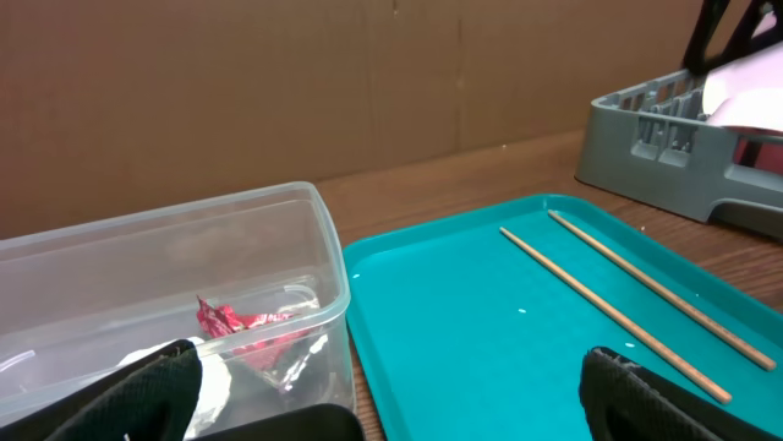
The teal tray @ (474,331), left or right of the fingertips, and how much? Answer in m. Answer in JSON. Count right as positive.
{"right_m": 0.068}
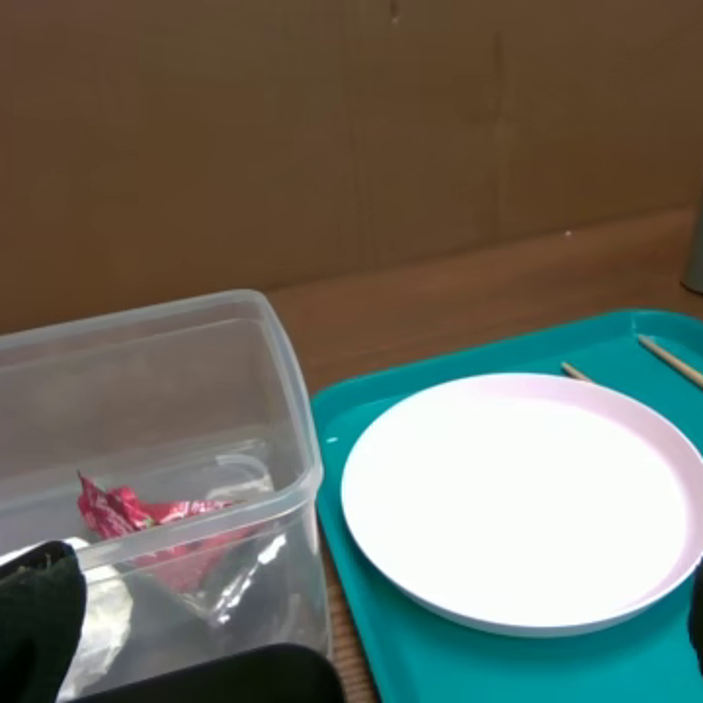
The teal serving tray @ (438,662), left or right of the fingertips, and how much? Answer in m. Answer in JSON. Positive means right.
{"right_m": 0.022}
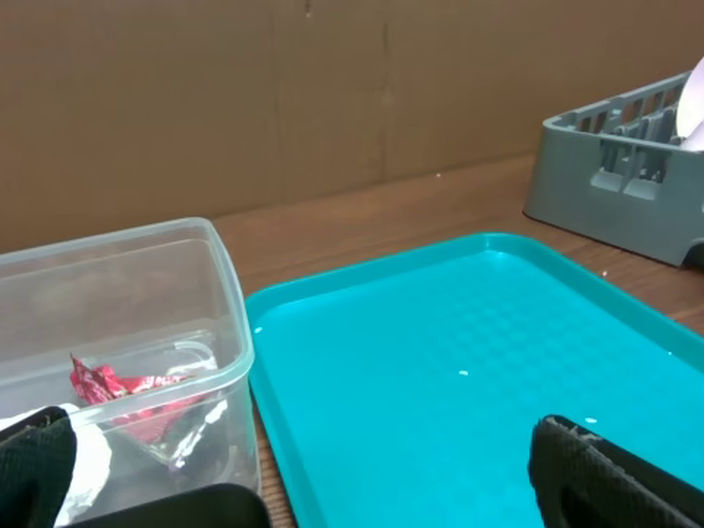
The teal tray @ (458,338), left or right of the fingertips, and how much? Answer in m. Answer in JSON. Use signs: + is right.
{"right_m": 0.121}
